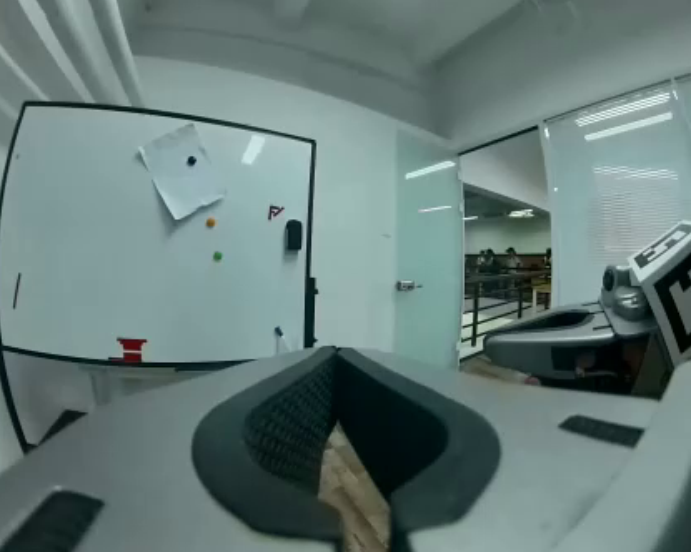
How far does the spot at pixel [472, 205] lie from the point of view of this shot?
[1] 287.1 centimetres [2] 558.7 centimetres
1
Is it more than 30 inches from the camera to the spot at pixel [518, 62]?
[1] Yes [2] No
1
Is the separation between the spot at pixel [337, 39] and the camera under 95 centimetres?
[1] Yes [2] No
2
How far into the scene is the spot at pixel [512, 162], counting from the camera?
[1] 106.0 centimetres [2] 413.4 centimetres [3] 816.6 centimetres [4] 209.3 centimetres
4
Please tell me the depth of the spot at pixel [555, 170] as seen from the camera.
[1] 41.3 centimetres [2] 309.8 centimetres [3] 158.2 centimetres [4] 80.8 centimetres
3
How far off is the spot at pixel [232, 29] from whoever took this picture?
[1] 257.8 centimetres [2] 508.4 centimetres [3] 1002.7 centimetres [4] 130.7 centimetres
4
